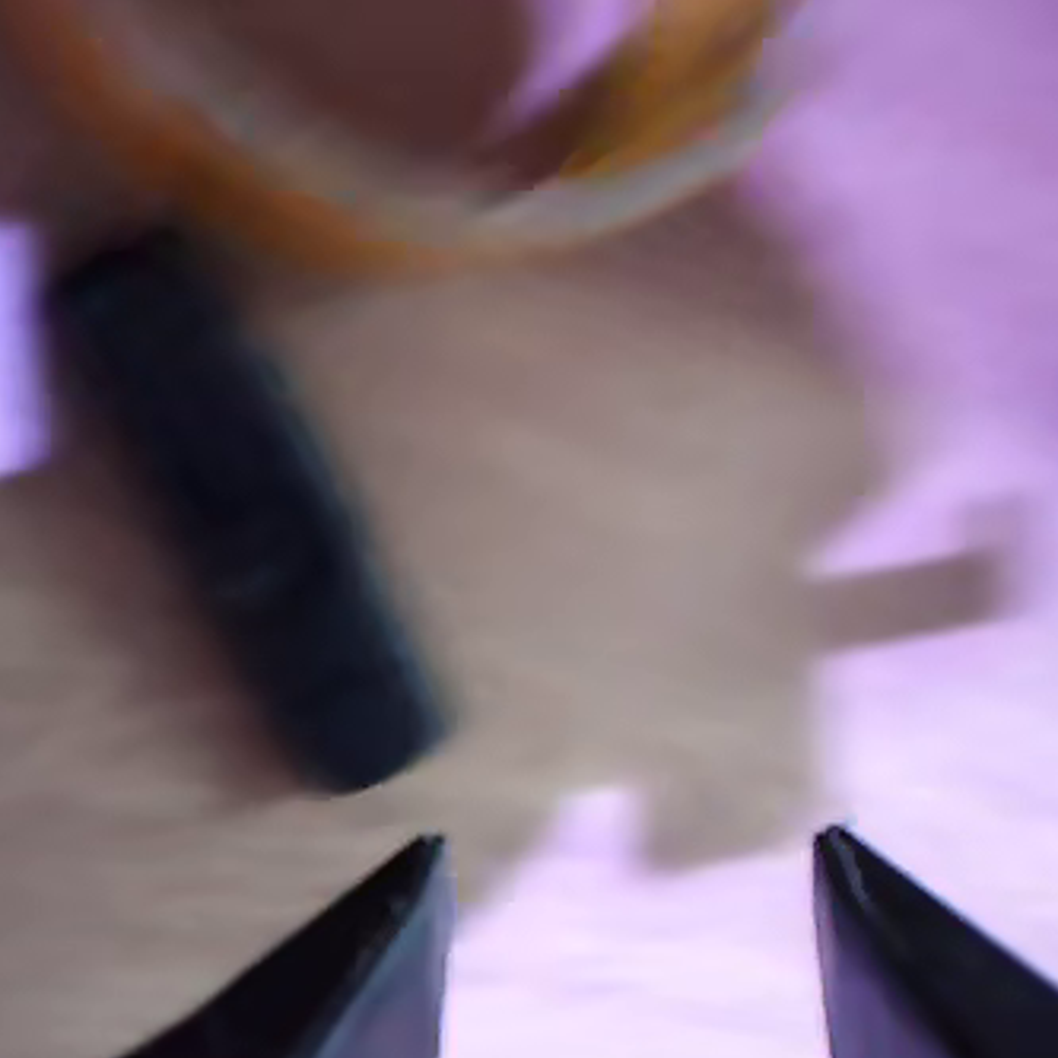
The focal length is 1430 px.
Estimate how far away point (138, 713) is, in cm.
17.6
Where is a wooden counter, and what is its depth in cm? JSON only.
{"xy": [592, 1056], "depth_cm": 20.3}
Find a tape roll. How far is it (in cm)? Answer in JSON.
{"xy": [405, 71], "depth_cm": 18.1}
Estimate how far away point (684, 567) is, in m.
0.202
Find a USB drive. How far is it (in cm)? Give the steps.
Pixel: (243, 513)
Endpoints: (102, 253), (398, 771)
Span in the image = sqrt((398 - 102)^2 + (771 - 253)^2) = 597 px
Actual span: about 7.0 cm
Distance = focal length * actual span / span in the image = 1430 * 7.0 / 597 = 16.8 cm
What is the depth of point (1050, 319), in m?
0.223
